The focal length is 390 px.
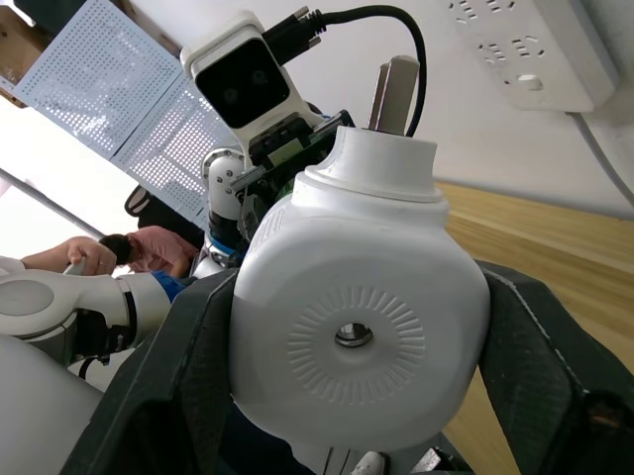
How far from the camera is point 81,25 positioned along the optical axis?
1119 mm

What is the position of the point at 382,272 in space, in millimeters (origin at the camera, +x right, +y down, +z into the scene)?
(13, 7, 79)

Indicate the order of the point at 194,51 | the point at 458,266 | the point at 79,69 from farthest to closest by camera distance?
1. the point at 79,69
2. the point at 194,51
3. the point at 458,266

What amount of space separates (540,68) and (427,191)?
256 millimetres

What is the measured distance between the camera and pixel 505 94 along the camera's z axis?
12.68 inches

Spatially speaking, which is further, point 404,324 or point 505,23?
point 505,23

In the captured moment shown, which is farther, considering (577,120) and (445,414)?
(577,120)

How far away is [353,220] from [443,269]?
0.021 metres

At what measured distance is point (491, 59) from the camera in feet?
0.977

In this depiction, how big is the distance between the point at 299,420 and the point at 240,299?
0.107 ft

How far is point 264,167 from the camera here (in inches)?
8.52

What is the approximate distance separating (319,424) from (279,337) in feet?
0.080

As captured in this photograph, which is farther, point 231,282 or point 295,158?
point 295,158

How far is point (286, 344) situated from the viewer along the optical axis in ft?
0.275

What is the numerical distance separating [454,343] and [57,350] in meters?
0.313

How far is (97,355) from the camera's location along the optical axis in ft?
1.043

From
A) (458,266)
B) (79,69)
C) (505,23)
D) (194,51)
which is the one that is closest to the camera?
(458,266)

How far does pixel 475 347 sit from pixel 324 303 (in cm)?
3.5

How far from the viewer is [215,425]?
74mm

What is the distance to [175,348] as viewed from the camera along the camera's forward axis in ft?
0.209

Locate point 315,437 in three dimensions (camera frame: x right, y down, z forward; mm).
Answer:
(0, 48, 91)

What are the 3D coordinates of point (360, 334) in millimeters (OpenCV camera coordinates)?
(10, 22, 88)

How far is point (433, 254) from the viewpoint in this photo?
0.078 m
